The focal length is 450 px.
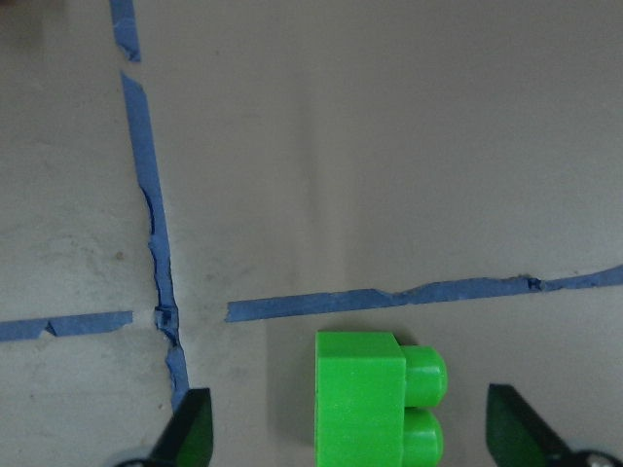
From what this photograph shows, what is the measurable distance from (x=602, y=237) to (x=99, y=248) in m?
0.239

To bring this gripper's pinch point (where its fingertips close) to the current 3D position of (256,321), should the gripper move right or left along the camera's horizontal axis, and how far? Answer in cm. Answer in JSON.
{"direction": "left", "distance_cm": 3.9}

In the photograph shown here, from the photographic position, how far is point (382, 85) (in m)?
0.205

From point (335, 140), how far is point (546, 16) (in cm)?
10.9

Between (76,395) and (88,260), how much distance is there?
6.9 cm

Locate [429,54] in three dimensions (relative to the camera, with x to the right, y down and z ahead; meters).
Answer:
(0.052, -0.080, 0.203)

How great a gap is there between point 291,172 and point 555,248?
0.428 feet

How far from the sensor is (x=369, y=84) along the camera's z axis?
0.671 feet

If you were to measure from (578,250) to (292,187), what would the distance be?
0.459ft

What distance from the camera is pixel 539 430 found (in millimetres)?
115

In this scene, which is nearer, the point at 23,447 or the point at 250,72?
the point at 250,72

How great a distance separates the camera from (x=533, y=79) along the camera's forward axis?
205mm

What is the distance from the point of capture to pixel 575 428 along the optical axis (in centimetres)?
22.9

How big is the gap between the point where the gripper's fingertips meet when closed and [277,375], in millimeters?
71

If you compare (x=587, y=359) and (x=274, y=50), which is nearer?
(x=274, y=50)

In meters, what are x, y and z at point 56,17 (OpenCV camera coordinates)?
(-0.114, -0.096, 0.199)

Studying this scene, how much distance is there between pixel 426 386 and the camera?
0.199m

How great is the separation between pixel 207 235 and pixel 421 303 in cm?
10.7

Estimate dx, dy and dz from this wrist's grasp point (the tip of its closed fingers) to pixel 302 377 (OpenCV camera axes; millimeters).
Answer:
(-17, 14, 64)

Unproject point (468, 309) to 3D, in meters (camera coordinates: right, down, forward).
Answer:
(0.075, 0.037, 0.219)

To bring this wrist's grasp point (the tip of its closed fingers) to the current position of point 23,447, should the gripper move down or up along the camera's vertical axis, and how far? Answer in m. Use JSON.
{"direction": "down", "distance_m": 0.051}

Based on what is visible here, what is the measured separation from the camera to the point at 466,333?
22.1cm

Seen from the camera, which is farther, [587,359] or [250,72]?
[587,359]

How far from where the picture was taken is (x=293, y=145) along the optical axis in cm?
20.8

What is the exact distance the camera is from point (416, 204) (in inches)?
8.36
